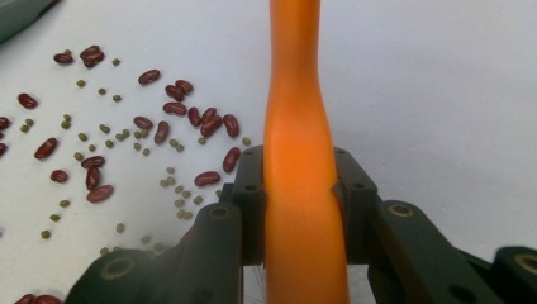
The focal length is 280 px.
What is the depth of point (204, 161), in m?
0.170
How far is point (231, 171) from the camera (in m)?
0.165
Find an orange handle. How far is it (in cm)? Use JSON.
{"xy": [304, 243], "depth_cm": 7.2}
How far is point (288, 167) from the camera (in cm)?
8.0
